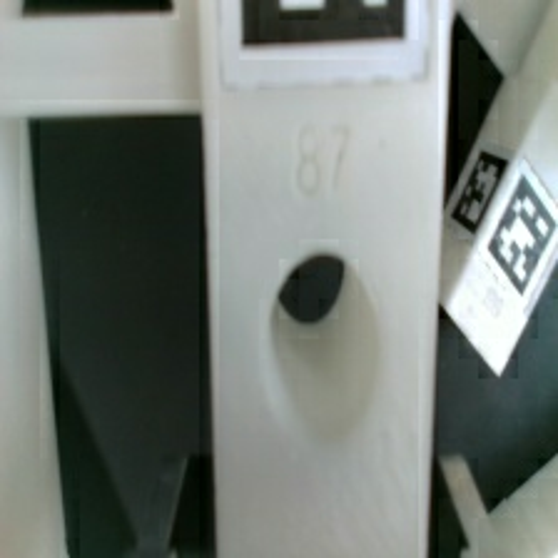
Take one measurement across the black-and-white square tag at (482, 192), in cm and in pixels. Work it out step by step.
Physical span ≈ 1.2 cm
Endpoints: (466, 185), (491, 197)
Apparent span = √((491 - 466)² + (197 - 185)²) = 28 px
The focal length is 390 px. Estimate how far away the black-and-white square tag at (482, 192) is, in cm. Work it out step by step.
Depth = focal length · physical span / apparent span = 390 · 1.2 / 28 = 16.7 cm
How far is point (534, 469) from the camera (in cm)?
19.9
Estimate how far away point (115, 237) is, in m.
0.180
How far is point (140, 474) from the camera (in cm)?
19.7
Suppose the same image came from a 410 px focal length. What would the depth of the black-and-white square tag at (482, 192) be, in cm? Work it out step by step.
Depth = focal length · physical span / apparent span = 410 · 1.2 / 28 = 17.6 cm
